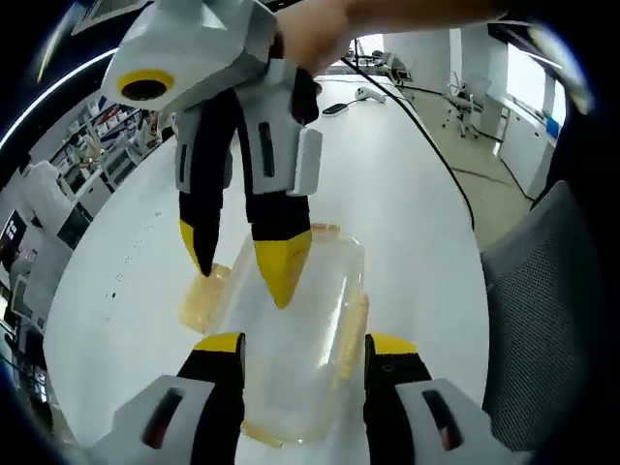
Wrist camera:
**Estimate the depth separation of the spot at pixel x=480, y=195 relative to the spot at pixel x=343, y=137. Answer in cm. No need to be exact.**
97 cm

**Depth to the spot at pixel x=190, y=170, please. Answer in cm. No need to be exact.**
11 cm

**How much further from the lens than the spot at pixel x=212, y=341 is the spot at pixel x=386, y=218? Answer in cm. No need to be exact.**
18 cm

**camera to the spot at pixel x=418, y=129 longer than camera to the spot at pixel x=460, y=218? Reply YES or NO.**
YES

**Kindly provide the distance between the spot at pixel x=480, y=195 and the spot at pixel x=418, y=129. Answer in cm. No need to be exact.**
165 cm

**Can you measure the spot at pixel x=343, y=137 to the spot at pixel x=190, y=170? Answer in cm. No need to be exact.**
41 cm

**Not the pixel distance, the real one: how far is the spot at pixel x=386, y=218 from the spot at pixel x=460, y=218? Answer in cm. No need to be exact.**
13 cm

